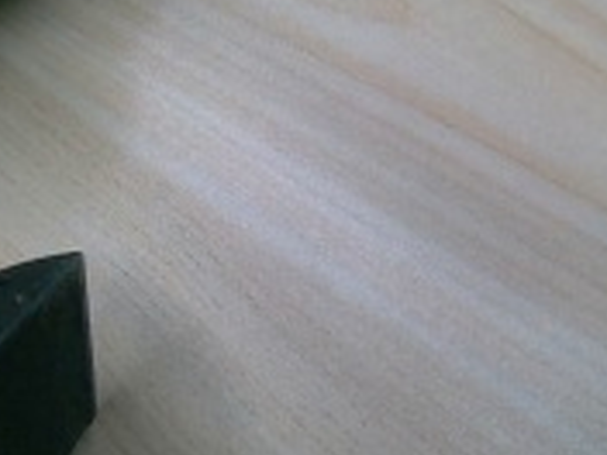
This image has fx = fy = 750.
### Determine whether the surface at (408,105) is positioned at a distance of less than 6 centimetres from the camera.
no

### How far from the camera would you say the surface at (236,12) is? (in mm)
135 millimetres

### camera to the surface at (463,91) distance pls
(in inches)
5 inches

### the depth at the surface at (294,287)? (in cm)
11 centimetres

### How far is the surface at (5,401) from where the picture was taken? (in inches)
3 inches

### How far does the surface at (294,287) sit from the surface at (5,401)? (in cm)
5 centimetres

